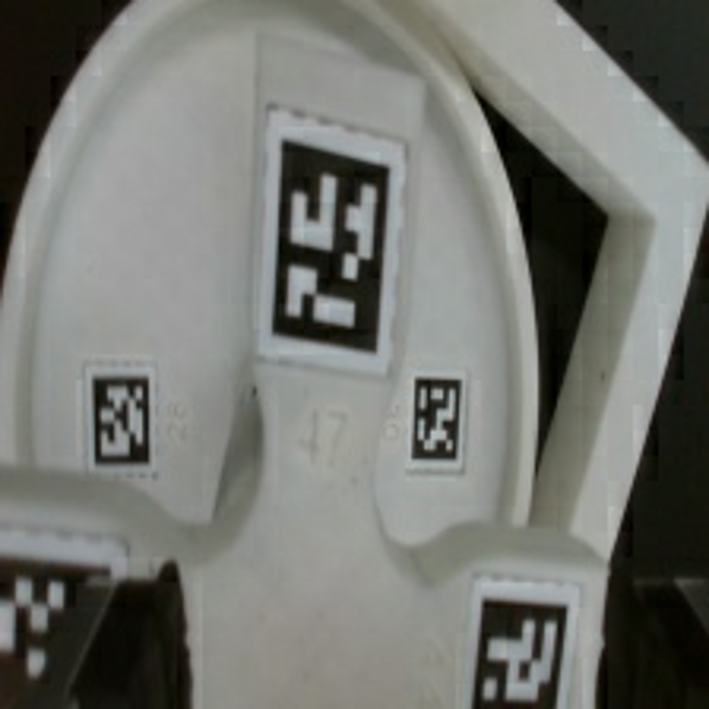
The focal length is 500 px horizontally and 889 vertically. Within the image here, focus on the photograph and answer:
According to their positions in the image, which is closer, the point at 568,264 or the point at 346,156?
the point at 346,156

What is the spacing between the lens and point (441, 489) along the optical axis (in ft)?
0.707

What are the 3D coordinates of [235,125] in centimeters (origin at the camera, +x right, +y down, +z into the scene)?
(-4.7, -4.8, 18.9)

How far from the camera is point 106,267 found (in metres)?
0.187

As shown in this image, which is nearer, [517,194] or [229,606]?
[229,606]

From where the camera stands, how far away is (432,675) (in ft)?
0.333

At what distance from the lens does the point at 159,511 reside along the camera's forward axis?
96mm

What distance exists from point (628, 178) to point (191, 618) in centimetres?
17.4

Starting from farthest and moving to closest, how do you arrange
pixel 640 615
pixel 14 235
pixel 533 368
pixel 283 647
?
pixel 533 368
pixel 14 235
pixel 283 647
pixel 640 615

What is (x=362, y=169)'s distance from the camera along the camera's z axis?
90 millimetres

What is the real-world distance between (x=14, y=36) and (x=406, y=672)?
0.183m

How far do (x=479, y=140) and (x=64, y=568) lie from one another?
0.516ft

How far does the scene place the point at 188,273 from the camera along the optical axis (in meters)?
0.192

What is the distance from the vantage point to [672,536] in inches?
9.42

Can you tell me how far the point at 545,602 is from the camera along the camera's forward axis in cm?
10.4

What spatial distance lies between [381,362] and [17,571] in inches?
2.61

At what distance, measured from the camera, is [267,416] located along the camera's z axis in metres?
0.091

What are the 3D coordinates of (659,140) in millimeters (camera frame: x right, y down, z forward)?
(112, -44, 188)

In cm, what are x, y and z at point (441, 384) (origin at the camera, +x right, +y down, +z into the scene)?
(3.5, 0.9, 21.1)

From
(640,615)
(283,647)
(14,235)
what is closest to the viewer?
(640,615)

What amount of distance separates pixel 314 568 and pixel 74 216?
13.9 centimetres
